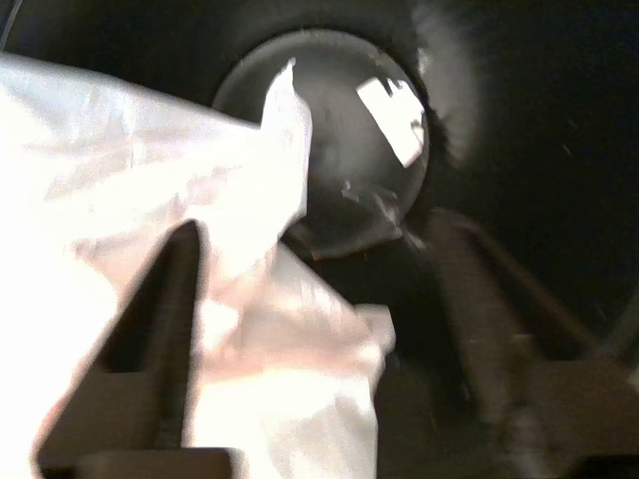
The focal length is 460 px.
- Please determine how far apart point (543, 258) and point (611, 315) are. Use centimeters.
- 3.0 cm
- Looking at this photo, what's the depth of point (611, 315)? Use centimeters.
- 17.5 cm
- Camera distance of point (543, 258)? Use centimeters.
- 18.7 cm
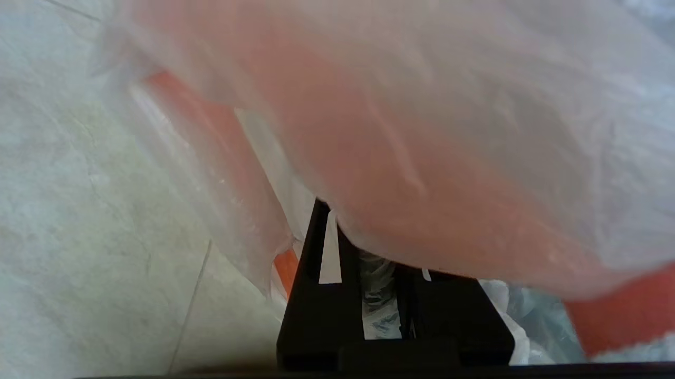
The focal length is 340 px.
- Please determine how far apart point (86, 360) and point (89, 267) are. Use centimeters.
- 19.2 cm
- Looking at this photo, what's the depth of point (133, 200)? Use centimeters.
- 38.5 cm
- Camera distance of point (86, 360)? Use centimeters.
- 51.6 cm
